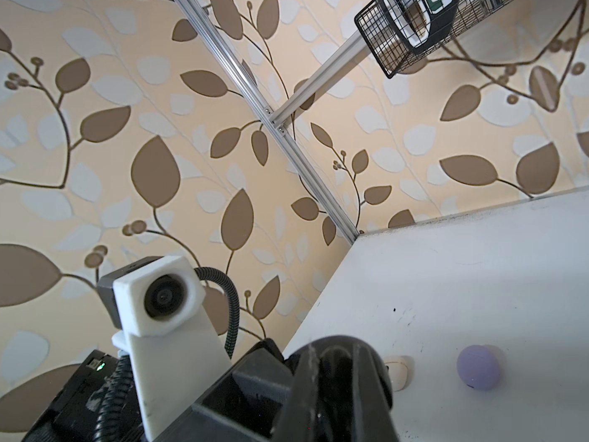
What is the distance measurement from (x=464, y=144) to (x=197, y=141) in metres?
0.622

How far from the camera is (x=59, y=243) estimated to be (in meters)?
0.584

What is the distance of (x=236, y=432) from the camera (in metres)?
0.126

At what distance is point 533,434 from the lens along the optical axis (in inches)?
10.13

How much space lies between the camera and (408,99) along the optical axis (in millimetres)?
543

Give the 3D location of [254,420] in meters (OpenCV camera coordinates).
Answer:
(-0.020, 0.102, 0.165)

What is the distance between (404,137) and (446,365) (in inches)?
16.98

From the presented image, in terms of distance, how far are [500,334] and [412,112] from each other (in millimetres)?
411

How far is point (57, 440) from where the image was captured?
0.197m

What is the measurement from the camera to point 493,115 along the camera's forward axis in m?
0.456

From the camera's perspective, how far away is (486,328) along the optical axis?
1.201 feet

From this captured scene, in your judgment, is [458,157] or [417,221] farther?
[417,221]

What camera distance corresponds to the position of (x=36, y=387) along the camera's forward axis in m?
0.545

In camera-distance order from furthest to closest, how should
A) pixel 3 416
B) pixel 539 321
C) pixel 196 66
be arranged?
pixel 196 66, pixel 3 416, pixel 539 321

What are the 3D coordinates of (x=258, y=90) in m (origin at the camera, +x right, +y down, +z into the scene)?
(-0.097, -0.355, 0.819)

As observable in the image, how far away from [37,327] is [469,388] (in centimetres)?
68.3

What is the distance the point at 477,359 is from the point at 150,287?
0.367 m

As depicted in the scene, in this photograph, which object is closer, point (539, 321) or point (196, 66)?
point (539, 321)

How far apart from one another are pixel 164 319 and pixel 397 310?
17.98 inches

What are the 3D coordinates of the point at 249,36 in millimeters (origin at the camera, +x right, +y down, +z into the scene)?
(-111, -446, 726)

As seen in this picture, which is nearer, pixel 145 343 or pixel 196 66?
pixel 145 343

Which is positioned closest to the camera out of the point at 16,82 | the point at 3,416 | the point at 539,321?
the point at 539,321

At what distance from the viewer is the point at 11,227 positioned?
55.8cm
